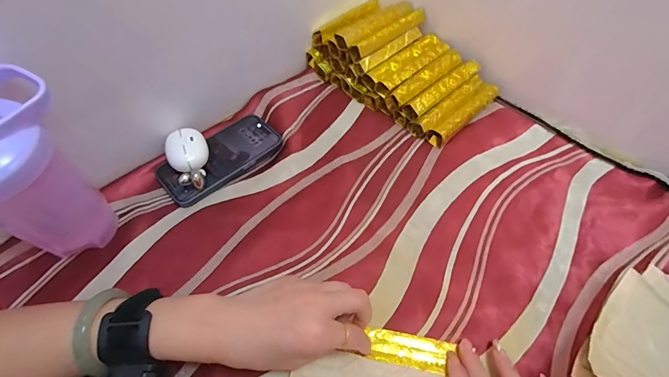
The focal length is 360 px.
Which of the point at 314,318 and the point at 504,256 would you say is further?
the point at 504,256

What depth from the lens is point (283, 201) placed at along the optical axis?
0.404 metres

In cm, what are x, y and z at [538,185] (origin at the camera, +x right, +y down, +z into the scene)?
(23.4, -0.3, 42.3)

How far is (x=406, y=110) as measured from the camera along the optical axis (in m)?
0.460

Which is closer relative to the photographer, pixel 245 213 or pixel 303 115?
pixel 245 213

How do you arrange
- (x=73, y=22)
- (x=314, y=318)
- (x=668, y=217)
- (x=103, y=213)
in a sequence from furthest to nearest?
(x=668, y=217) → (x=103, y=213) → (x=73, y=22) → (x=314, y=318)

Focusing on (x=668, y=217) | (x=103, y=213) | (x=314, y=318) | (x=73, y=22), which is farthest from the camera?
(x=668, y=217)

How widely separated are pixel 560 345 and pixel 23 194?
0.450 meters

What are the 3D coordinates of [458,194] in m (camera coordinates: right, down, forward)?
(0.140, 0.007, 0.413)

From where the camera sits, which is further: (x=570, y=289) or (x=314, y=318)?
(x=570, y=289)

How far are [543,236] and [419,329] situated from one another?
0.568 feet

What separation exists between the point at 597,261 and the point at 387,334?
23.0cm

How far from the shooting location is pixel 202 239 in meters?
0.371

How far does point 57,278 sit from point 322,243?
0.866 feet

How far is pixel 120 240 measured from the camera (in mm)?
363

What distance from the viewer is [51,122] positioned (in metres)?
0.359

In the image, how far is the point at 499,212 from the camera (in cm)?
40.0

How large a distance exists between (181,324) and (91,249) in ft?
0.562

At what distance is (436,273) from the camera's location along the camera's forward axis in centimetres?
35.4

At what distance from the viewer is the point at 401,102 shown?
45.5cm

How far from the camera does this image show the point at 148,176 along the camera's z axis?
425 mm

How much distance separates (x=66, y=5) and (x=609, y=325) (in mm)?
517

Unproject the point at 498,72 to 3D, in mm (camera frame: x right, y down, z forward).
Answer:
(235, -167, 530)
